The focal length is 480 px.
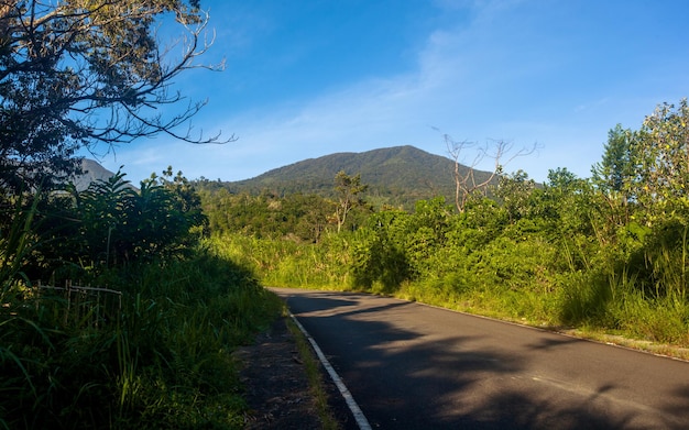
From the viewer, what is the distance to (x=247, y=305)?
1283 cm

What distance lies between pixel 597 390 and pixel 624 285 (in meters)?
5.58

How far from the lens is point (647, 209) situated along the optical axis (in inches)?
537

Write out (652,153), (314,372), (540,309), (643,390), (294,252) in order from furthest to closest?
(294,252) → (652,153) → (540,309) → (314,372) → (643,390)

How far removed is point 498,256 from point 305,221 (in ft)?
207

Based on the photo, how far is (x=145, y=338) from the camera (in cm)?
517

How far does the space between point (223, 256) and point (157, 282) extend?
9078 millimetres

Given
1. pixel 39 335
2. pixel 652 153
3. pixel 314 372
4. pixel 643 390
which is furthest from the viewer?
pixel 652 153

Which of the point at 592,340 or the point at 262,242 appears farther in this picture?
the point at 262,242

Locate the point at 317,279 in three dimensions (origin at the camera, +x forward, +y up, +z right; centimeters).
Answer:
(3547, -476, -198)

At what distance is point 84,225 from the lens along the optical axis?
27.5 feet

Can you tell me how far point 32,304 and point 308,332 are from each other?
735cm

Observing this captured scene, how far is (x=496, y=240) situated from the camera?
17.7 meters

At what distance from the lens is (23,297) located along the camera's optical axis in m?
5.57

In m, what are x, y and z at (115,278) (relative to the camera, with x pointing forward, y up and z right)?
(7.73, -1.02, -3.66)

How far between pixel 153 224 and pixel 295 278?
2834cm

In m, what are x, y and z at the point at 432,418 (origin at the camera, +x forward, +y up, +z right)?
(5.04, -2.12, 0.91)

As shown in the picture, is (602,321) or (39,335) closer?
(39,335)

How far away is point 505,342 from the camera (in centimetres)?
953

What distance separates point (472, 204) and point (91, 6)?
593 inches

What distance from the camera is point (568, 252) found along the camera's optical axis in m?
13.3

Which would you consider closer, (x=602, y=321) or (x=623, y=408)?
(x=623, y=408)

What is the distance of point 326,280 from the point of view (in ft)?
114
